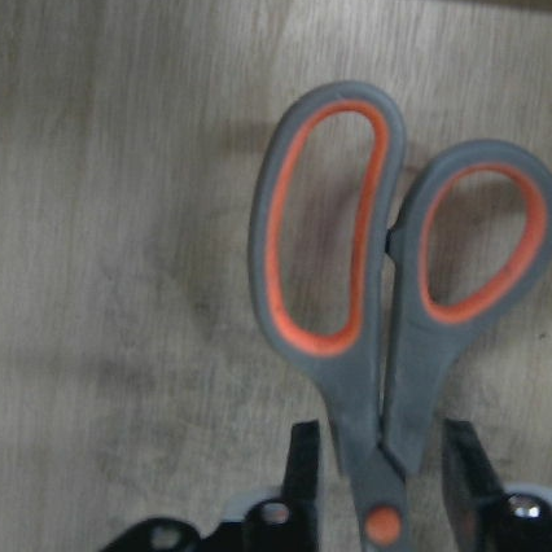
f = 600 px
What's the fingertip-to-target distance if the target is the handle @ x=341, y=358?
about 2.9 centimeters
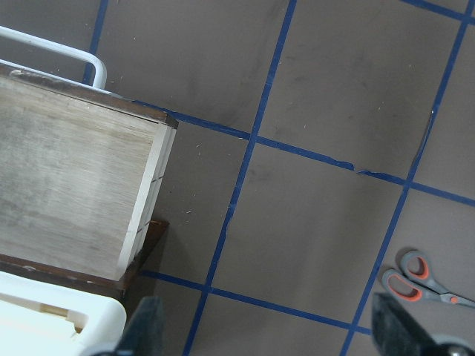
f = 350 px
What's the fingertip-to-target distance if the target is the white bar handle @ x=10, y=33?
about 33.7 centimeters
